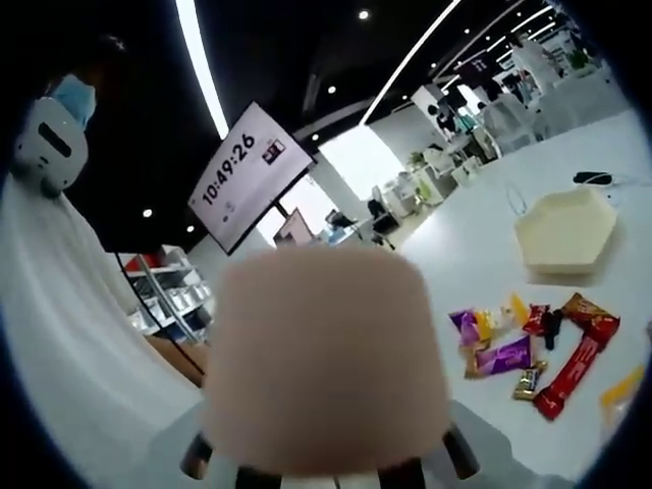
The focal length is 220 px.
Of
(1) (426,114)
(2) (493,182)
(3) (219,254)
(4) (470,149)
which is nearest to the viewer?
(2) (493,182)

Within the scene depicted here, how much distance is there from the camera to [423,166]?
3553 mm

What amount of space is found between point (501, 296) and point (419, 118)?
6890 millimetres

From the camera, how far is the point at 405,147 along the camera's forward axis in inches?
204.84

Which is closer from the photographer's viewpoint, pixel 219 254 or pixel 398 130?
pixel 219 254

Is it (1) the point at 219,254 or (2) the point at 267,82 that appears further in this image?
(1) the point at 219,254

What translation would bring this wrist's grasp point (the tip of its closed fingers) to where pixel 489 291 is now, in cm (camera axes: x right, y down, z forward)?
(24.0, 0.6, 14.0)

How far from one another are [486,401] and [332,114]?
4.85 metres

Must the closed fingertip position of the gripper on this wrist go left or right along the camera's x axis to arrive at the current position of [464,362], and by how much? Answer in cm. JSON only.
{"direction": "right", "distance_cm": 15.6}

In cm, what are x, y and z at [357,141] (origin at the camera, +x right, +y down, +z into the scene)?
(71.3, -293.3, 509.7)

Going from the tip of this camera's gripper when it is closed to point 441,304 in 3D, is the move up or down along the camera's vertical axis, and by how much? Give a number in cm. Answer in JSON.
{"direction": "down", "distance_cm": 3.6}

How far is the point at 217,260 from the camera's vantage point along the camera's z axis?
4164 millimetres

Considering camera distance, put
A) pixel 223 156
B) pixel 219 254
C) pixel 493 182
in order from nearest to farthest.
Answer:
1. pixel 493 182
2. pixel 223 156
3. pixel 219 254

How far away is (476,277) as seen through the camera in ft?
1.06

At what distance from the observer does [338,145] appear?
16.557ft

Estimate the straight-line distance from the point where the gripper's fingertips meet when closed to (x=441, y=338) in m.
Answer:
0.22

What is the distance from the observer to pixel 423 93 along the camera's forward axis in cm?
446.7

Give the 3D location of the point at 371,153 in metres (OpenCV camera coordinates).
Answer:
(1.082, -2.601, 5.147)

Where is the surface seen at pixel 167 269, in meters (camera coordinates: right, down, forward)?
(-1.974, 0.202, 2.082)

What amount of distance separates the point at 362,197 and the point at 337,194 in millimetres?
610

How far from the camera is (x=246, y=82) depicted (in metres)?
1.98

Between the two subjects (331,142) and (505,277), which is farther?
(331,142)

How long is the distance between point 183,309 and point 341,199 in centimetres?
414.2

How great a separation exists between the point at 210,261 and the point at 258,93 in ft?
11.29

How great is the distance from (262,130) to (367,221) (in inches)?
71.94

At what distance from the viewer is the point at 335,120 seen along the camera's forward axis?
4.24 m

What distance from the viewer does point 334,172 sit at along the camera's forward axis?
505.2 cm
